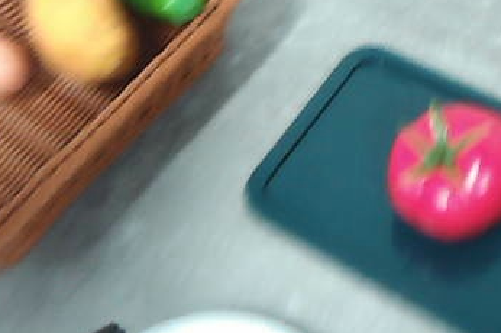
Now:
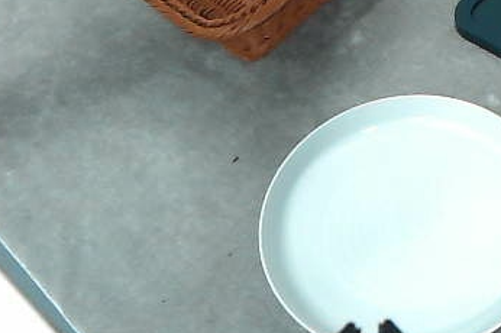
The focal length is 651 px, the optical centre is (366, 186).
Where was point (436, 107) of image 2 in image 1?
out of view
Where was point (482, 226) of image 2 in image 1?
out of view
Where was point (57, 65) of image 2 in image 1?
out of view
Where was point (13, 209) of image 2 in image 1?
out of view
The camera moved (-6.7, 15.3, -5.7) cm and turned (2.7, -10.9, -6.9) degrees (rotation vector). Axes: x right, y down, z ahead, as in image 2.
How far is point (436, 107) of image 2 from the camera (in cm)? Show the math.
Match in image 1: out of view, so can't triangulate
Depth by eye ≈ 44.7 cm
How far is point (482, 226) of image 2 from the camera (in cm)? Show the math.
Match in image 1: out of view, so can't triangulate
Depth by eye ≈ 40.5 cm
